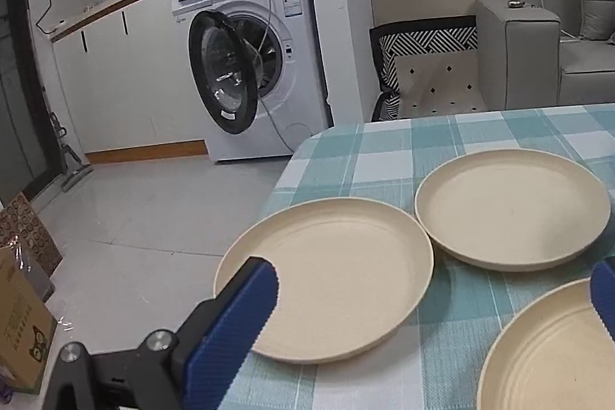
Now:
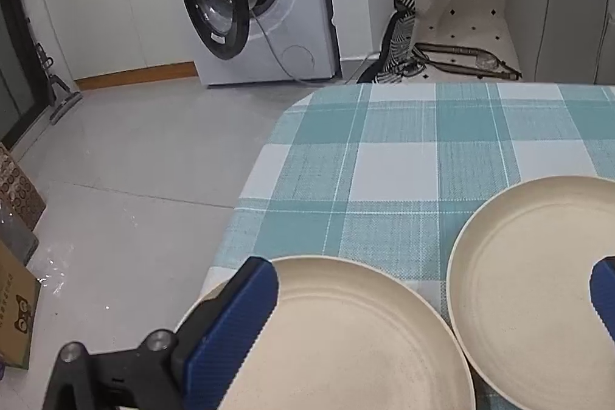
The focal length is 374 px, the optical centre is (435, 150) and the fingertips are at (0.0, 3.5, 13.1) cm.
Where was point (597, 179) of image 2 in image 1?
[521, 150]
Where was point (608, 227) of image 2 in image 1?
[528, 177]
